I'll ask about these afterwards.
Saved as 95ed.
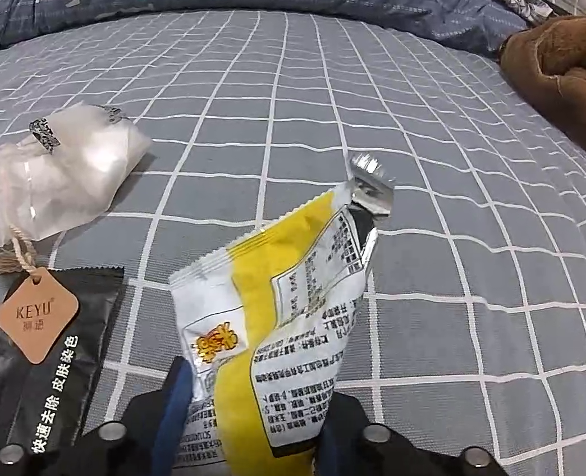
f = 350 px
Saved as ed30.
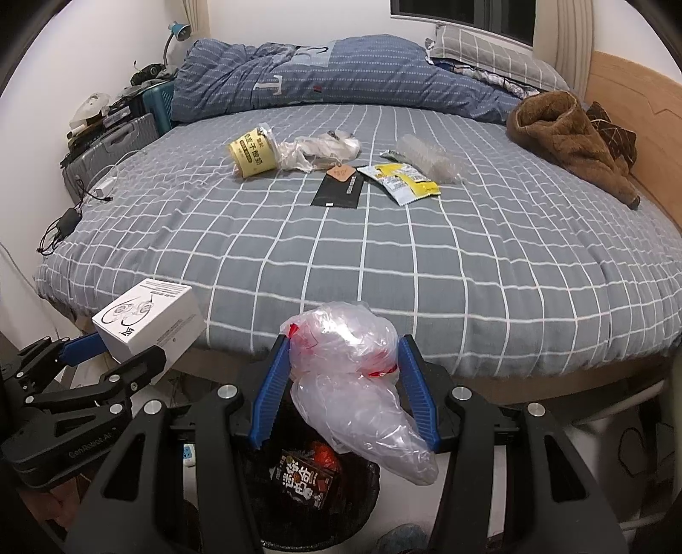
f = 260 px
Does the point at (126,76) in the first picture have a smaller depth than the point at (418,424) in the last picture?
No

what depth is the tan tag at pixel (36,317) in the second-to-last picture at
11.2 centimetres

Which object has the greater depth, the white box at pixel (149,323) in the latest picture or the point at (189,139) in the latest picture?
The point at (189,139) in the latest picture

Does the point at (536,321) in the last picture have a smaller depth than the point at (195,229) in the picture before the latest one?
No

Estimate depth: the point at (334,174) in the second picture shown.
37.8 centimetres

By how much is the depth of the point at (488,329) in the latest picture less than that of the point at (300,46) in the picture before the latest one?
19.9 centimetres

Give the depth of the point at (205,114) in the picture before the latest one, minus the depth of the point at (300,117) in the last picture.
-47.9 centimetres

